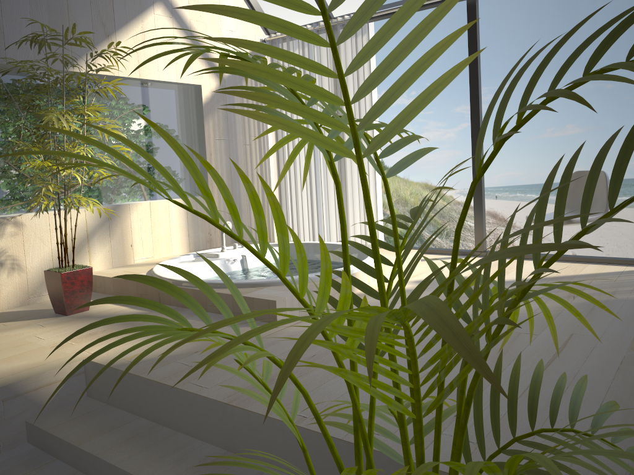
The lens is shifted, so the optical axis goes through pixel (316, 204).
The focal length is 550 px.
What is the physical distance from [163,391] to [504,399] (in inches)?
49.2

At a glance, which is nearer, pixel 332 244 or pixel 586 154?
pixel 332 244

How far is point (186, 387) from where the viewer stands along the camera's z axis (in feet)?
6.79

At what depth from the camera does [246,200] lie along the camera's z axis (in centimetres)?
523

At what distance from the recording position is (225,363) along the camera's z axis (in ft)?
7.56

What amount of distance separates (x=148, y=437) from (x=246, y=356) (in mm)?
1486

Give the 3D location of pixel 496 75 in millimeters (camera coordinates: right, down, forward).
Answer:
(4498, -3238, 13753)

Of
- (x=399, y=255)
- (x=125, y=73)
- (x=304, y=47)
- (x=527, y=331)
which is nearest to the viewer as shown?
(x=399, y=255)

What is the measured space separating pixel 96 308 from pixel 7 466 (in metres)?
1.35

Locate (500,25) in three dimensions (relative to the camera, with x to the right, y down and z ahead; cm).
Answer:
(456, -447, 1362)

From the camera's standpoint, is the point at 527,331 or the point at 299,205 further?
the point at 299,205

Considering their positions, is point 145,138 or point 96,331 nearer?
point 96,331

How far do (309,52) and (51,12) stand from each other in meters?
2.21

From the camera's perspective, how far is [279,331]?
2713mm

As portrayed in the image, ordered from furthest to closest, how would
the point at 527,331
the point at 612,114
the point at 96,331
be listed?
the point at 612,114 > the point at 96,331 > the point at 527,331

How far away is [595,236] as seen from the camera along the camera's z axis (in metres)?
13.2

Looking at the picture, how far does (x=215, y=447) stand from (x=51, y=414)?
835 millimetres

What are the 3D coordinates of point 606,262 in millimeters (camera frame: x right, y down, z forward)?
(2032, 407, 3848)

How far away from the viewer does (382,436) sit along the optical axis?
162 cm

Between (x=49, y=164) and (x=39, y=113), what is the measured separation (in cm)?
30

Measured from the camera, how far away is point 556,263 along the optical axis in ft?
13.0

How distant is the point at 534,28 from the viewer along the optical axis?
1338 centimetres

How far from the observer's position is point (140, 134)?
4.34m
